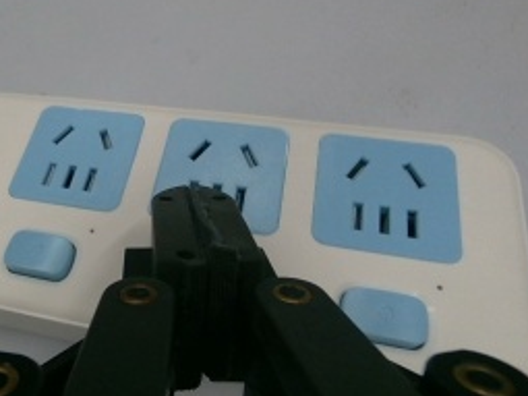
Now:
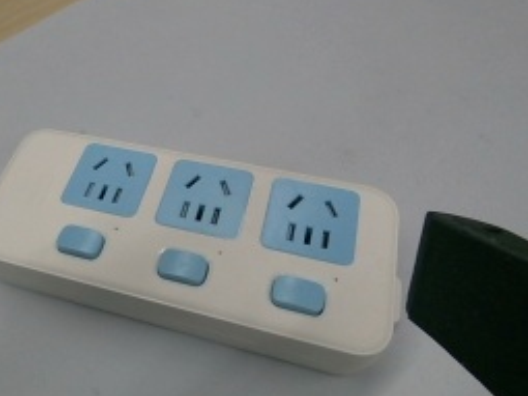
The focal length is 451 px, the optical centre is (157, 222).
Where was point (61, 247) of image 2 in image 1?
[11, 266]
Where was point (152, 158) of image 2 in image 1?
[137, 121]
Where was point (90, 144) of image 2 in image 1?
[47, 107]
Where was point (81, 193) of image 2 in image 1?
[38, 181]
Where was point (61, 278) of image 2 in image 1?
[14, 314]
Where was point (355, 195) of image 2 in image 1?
[446, 152]
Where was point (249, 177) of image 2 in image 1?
[282, 136]
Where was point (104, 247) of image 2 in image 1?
[75, 261]
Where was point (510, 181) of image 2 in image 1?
out of view
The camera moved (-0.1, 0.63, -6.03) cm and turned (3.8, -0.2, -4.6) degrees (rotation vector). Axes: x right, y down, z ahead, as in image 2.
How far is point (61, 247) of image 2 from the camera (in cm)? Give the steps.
Same point in image 1: (11, 266)
Lens distortion: small
With the camera's turn undone = (11, 266) rotated by (-3.8, 0.2, 4.6) degrees = (7, 284)
Parallax in x = 7 - 61 = -54 px
Pixels from centre = 7 - 157 = -150 px
Depth = (focal length · move right - pixels from centre · move ahead) / parallax = (451 · (-0.1) - (-150) · (-6.03)) / (-54) = (-45.1 - 904.5) / (-54) = -949.6 / (-54) = 17.6 cm
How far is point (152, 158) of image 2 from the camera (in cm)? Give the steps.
Same point in image 1: (137, 121)
Lens distortion: small
With the camera's turn undone = (137, 121) rotated by (-3.8, 0.2, 4.6) degrees = (146, 151)
Parallax in y = 151 - 158 = -7 px, too small to triangulate
Depth ≈ 19.7 cm
